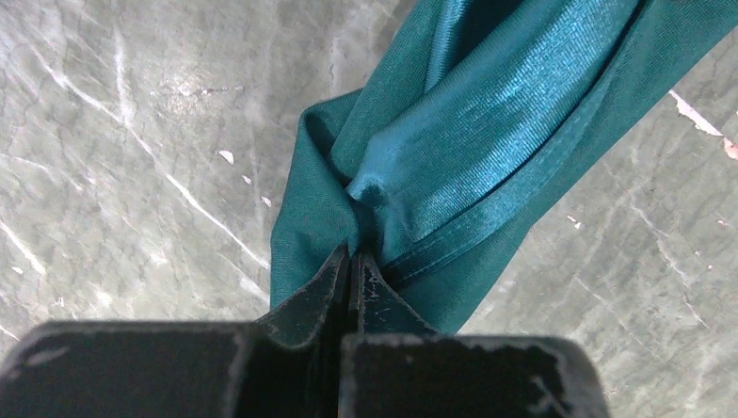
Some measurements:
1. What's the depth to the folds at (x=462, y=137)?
109 millimetres
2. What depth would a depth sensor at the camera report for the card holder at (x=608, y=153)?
I can't spot any card holder.
